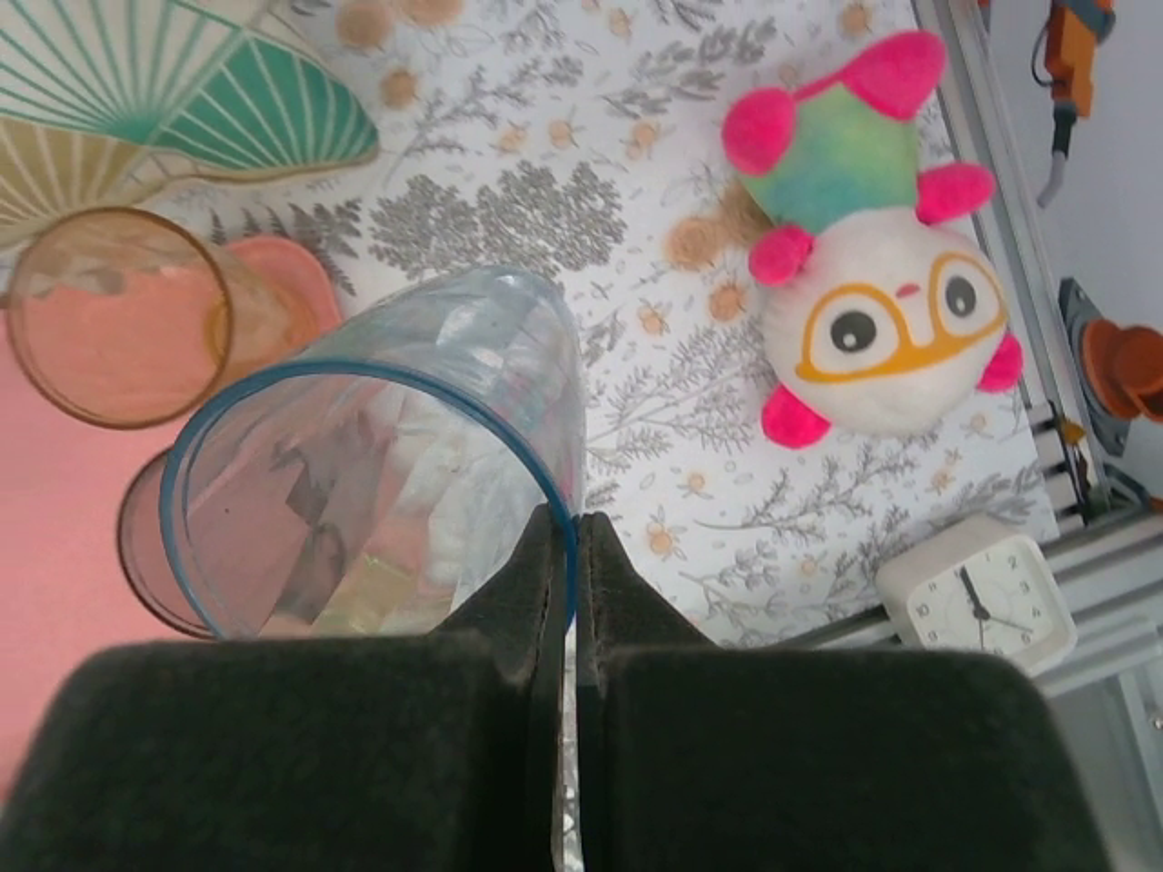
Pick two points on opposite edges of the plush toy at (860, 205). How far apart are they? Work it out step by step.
True span ≈ 18.8 cm
Edges: (838, 72), (900, 435)
Apparent span = √((900 − 838)² + (435 − 72)²) = 368 px
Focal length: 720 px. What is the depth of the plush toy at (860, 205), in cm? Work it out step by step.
Distance = focal length × true span / apparent span = 720 × 18.8 / 368 = 36.8 cm
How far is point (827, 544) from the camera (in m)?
0.44
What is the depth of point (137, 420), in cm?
27.2
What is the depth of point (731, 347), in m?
0.42
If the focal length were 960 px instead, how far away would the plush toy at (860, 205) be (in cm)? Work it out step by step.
Distance = focal length × true span / apparent span = 960 × 18.8 / 368 = 49.0 cm
